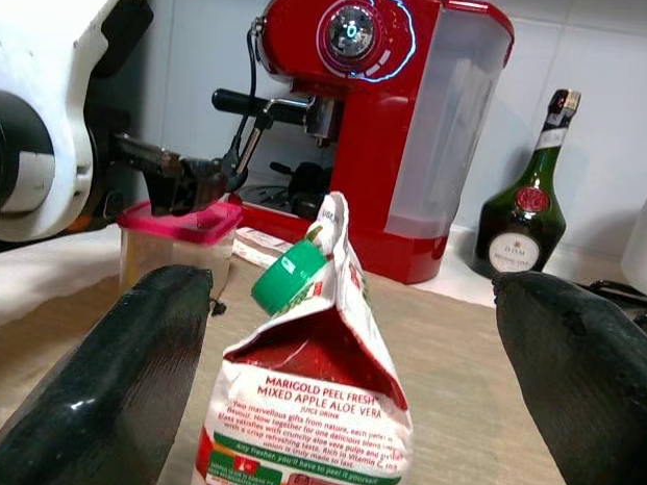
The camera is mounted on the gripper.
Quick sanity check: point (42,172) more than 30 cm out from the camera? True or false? False.
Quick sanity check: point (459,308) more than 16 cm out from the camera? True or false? True.
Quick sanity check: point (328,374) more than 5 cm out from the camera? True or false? True.
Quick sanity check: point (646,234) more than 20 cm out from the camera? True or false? True.
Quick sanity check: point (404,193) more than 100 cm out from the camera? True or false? False.
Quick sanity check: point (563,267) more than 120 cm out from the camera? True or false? False.
